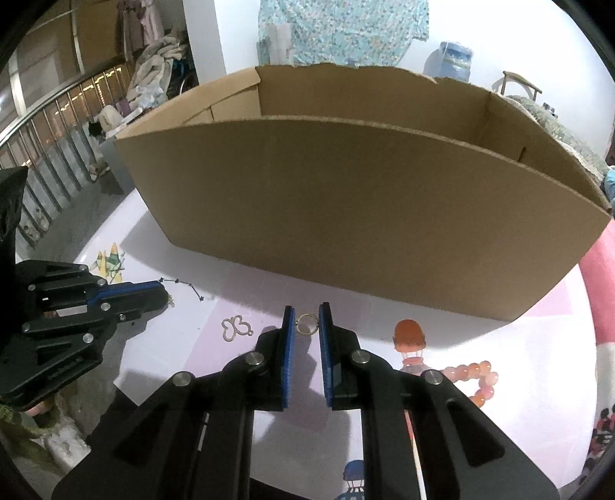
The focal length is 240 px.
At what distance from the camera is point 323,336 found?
9.4 cm

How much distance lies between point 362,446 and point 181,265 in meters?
0.183

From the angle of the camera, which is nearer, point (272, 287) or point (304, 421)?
point (304, 421)

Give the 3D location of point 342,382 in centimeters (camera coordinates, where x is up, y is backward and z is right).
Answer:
(-4.4, -7.0, 1.2)

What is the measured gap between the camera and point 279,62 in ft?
4.690

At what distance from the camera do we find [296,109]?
26.7 centimetres

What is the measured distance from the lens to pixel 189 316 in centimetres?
14.8

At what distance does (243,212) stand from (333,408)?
0.326 feet

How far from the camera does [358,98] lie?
234mm

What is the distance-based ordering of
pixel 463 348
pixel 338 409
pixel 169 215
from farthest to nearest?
pixel 169 215 > pixel 463 348 > pixel 338 409

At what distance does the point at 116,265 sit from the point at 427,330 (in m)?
0.275

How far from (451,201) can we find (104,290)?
19.6 centimetres

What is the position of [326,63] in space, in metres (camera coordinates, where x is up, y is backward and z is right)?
(0.213, -0.211, 0.022)

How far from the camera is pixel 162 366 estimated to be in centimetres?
12.4

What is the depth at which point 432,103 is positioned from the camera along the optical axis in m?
0.205

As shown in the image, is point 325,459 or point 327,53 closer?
point 325,459

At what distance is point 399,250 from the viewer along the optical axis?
105mm

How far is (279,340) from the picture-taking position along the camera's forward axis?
0.091 metres

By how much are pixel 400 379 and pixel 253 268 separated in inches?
5.04

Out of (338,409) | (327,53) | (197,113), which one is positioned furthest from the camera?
(327,53)

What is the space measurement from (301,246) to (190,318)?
95 mm

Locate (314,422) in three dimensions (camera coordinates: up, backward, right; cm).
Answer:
(-9.2, -10.3, 0.4)

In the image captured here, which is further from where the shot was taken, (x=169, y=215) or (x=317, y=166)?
(x=169, y=215)
